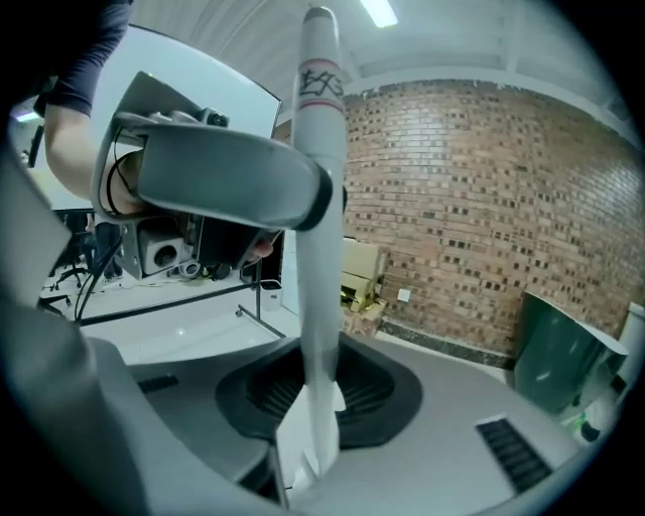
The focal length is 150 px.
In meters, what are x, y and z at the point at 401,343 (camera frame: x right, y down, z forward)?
(0.654, 0.714, 1.057)

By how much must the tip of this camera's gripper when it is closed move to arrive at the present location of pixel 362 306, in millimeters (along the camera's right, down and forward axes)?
(279, 287, 855)

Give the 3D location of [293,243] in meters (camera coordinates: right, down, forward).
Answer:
(-0.234, -0.104, 1.280)

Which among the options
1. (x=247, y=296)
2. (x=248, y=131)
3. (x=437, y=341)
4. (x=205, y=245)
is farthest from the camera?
(x=247, y=296)

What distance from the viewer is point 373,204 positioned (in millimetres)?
1212

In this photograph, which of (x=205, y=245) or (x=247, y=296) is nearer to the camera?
(x=205, y=245)

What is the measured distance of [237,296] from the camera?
144.5 centimetres

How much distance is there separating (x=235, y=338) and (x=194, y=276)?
4.467ft

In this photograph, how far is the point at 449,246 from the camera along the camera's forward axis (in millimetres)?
893

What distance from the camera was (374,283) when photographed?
1063 millimetres

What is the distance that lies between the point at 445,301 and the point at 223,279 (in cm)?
238.7

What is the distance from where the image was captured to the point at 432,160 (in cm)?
89.1

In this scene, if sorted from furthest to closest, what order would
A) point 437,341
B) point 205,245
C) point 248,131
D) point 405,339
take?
1. point 405,339
2. point 437,341
3. point 248,131
4. point 205,245

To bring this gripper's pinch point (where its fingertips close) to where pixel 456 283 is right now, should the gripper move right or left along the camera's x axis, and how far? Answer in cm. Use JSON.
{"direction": "right", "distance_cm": 97.3}

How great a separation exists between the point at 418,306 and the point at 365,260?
0.613m

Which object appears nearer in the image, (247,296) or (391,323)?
(391,323)

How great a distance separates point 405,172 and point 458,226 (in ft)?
1.859

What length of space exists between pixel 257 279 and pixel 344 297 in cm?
59.5

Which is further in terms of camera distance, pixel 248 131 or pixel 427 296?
pixel 427 296

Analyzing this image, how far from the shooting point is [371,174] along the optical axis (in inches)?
47.07

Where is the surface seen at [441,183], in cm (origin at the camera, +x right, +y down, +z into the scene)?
(88.2, -52.5, 88.1)

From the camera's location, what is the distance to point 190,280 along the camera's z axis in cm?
155.6

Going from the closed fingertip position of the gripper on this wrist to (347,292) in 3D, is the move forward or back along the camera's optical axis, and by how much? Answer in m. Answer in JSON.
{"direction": "forward", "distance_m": 0.859}

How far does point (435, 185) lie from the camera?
0.909 meters

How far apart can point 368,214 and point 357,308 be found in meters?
0.785

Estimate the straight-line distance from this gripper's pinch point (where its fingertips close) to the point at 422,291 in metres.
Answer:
1.223

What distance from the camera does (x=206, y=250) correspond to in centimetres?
10.9
